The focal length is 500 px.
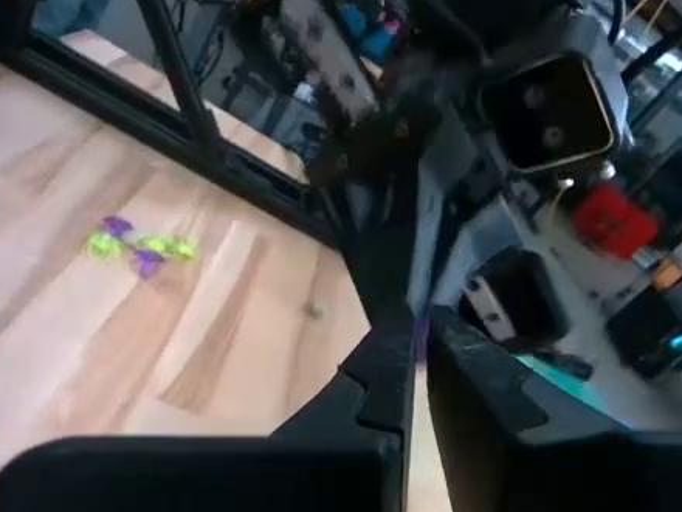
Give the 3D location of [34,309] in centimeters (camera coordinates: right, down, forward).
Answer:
(-19.4, 3.4, 33.6)

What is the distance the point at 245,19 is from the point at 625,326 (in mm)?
3843

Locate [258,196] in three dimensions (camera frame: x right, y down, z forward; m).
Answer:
(-0.091, -0.067, 0.568)

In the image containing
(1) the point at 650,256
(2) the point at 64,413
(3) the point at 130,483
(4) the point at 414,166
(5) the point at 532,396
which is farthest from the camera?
(1) the point at 650,256

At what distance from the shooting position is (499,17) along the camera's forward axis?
21.7cm

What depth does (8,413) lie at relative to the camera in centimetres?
28.2

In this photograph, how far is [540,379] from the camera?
0.071 metres

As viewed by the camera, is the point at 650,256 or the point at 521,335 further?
the point at 650,256

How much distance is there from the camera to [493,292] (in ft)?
0.710

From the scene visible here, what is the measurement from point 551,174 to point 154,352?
0.286 m

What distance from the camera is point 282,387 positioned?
15.69 inches

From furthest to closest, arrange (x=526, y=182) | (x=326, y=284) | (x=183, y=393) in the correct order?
(x=326, y=284) > (x=183, y=393) > (x=526, y=182)

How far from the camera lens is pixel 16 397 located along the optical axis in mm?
290

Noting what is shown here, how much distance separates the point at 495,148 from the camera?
0.198 meters

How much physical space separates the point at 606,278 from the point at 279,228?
4100 millimetres

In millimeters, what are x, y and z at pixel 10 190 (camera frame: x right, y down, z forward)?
(-250, -50, 399)

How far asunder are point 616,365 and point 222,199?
134.05 inches

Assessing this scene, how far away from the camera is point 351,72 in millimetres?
172

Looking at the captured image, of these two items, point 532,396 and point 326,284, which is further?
point 326,284

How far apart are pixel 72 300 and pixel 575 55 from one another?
339 mm

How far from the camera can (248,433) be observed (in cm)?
35.1

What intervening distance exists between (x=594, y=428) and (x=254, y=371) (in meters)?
0.358

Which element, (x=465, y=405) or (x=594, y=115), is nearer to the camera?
(x=465, y=405)
